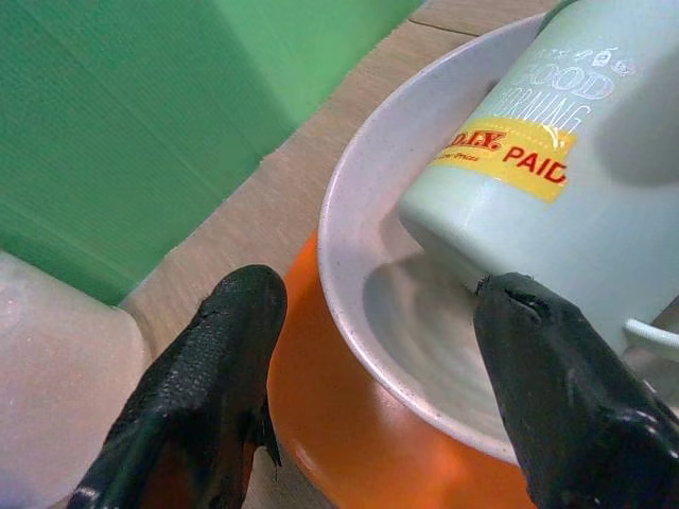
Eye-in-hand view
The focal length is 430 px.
Q1. Given 8 cm, is the bowl at (361, 212) nearer the camera than that?
A1. no

Q2. Given 8 cm, is the mug at (594, 159) nearer the camera than that?
A2. no

Q3. Given 42 cm, is the spot at (338, 95) nearer the camera than that?
A3. yes

